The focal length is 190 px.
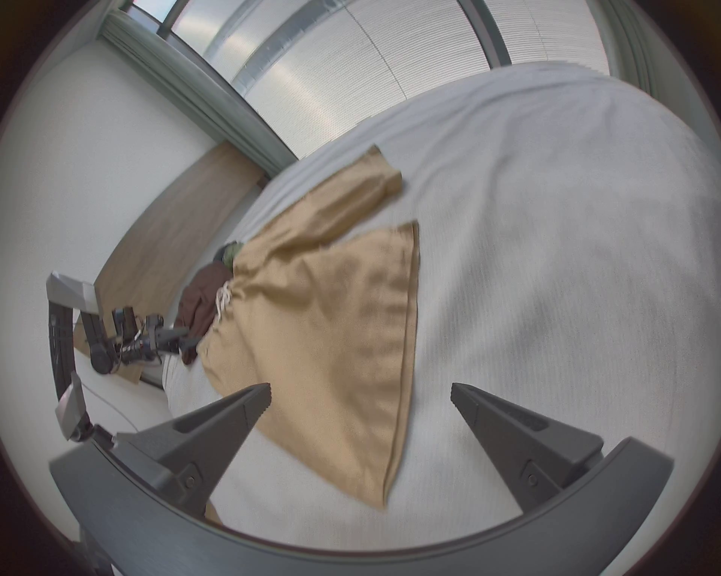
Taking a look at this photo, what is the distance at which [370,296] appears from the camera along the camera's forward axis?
0.17 meters

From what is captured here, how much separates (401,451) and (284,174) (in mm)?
1331

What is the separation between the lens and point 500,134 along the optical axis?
0.630ft

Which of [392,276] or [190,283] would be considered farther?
[190,283]

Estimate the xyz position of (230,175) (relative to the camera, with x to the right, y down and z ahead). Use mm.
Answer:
(-843, -740, 1022)

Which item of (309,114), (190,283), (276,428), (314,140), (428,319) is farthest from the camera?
(314,140)

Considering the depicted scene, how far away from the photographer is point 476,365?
0.340ft

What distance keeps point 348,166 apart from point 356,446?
0.48 metres

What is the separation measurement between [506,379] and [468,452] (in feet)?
0.15

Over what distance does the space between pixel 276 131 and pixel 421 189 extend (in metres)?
1.43

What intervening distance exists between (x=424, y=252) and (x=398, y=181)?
12.3cm

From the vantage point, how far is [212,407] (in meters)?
0.05

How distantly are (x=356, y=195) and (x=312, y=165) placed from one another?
593 mm

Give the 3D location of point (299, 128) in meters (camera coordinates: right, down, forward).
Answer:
(-0.394, -1.055, 1.024)

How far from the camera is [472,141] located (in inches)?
8.47

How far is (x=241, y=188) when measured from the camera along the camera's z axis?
1.08 m

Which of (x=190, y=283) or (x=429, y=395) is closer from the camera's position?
(x=429, y=395)

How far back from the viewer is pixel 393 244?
0.18m

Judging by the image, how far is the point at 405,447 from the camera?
10.1 cm

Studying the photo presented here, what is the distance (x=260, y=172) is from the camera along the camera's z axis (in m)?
1.19

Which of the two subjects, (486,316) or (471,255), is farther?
(471,255)

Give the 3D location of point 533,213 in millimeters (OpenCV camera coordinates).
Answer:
(145, -63, 121)

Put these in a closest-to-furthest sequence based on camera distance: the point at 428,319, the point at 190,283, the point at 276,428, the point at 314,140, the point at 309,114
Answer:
the point at 428,319 < the point at 276,428 < the point at 190,283 < the point at 309,114 < the point at 314,140
